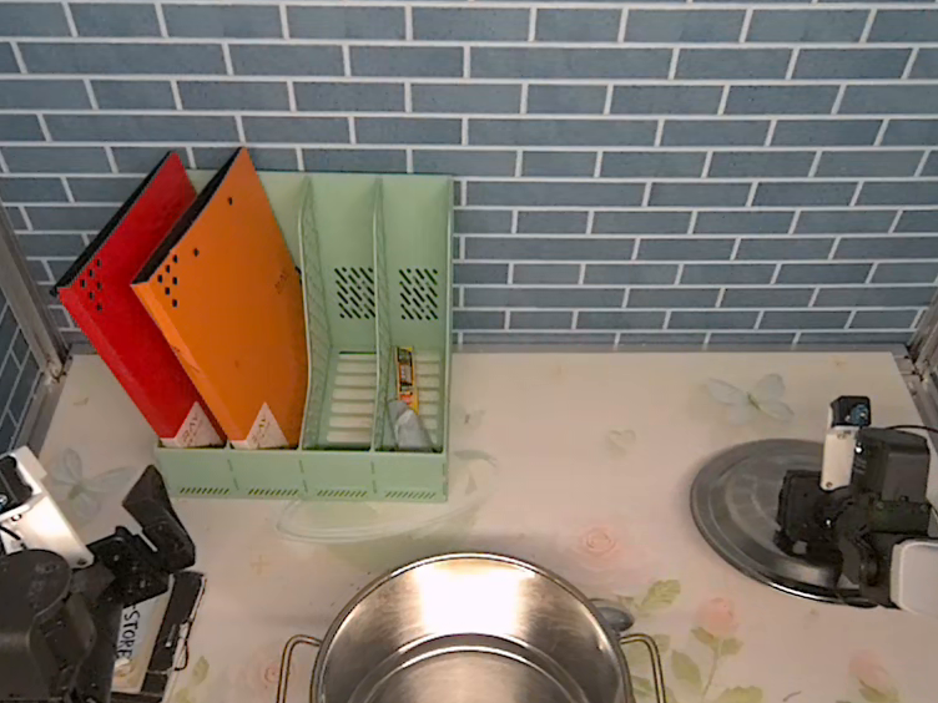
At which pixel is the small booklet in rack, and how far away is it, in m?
(410, 431), 1.119 m
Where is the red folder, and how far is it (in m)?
(100, 302), 0.888 m
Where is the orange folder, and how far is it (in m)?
(227, 282), 0.917 m
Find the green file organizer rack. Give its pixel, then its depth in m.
(377, 377), 1.161 m
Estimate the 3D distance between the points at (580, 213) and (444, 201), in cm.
16.8
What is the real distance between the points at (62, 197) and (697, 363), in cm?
83.0
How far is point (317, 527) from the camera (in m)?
1.057
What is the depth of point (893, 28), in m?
0.930
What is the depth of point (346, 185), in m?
1.040
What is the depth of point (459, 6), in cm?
91.0
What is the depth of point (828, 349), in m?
1.269
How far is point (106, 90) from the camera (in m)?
0.977
